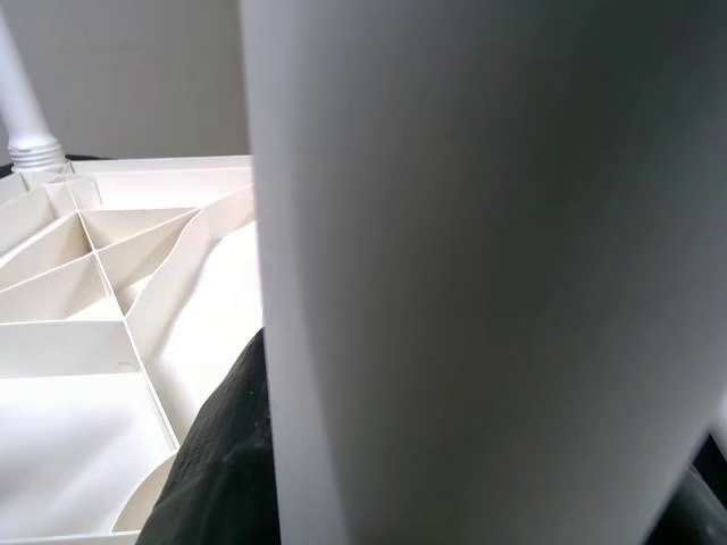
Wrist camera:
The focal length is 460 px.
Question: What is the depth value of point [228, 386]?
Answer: 7.4cm

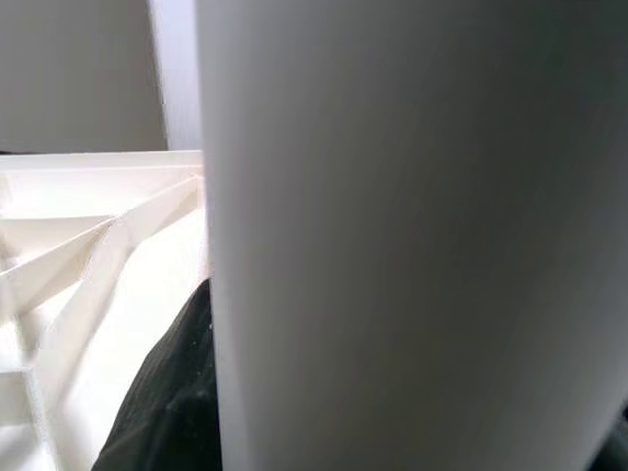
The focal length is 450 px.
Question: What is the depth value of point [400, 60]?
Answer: 5.2cm

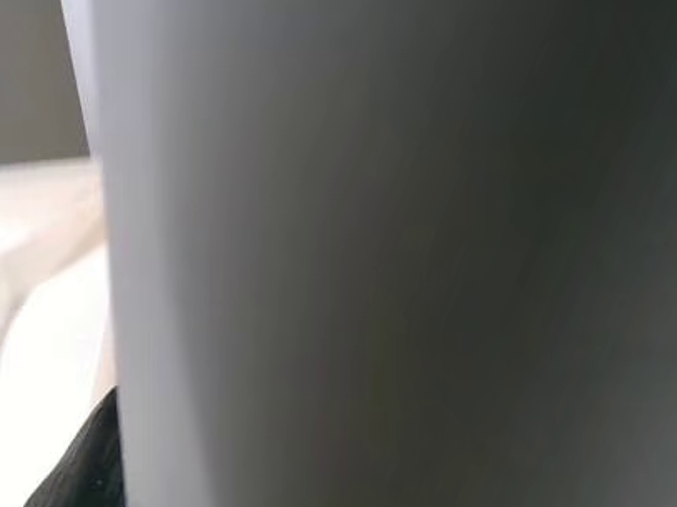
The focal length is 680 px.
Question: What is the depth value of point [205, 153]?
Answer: 8.1cm

